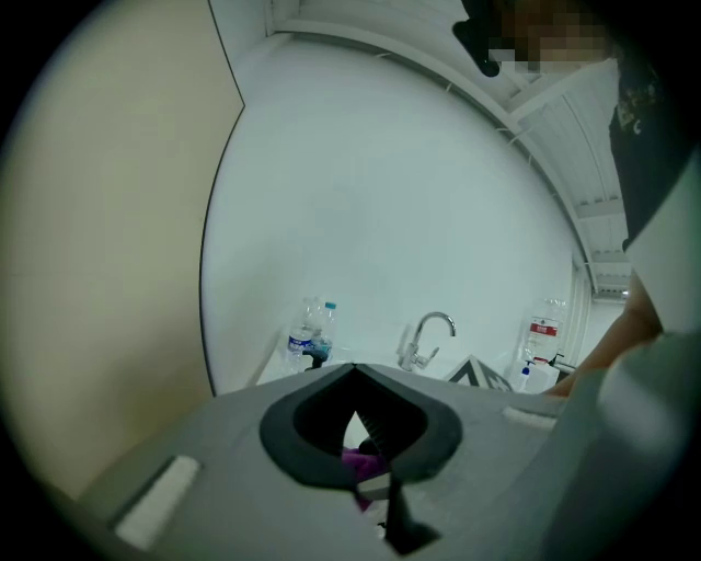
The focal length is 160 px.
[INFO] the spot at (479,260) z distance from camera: 30 inches
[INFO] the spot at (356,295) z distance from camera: 25 inches
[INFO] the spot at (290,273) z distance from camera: 23 inches
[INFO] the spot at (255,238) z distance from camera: 21 inches
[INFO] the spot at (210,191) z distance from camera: 19 inches
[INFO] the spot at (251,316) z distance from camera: 21 inches
